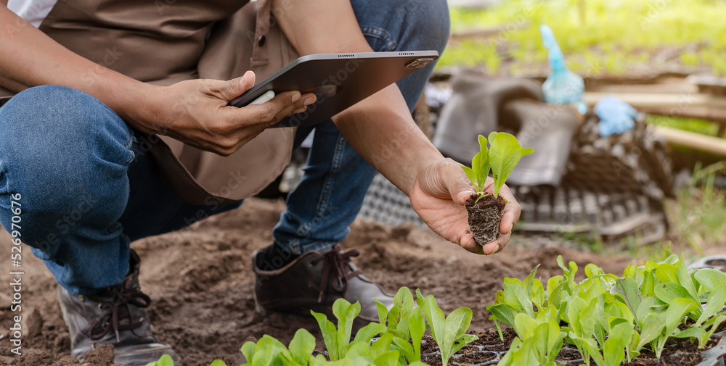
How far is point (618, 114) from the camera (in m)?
3.346
